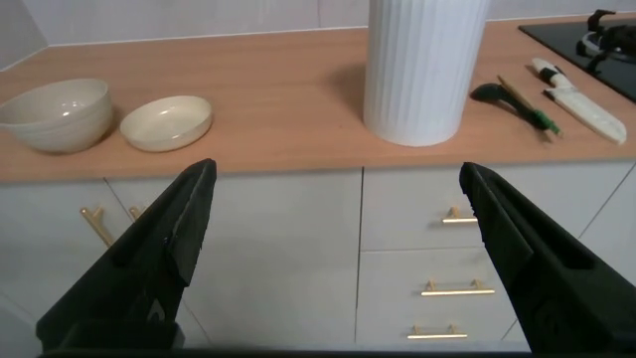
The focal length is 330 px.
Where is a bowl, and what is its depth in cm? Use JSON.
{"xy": [171, 120], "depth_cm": 46.2}
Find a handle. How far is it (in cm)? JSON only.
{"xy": [478, 289], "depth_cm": 59.7}
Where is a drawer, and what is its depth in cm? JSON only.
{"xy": [409, 195], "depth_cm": 44.5}
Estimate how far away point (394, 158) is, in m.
0.38
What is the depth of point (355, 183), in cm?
42.9
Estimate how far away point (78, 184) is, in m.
0.42
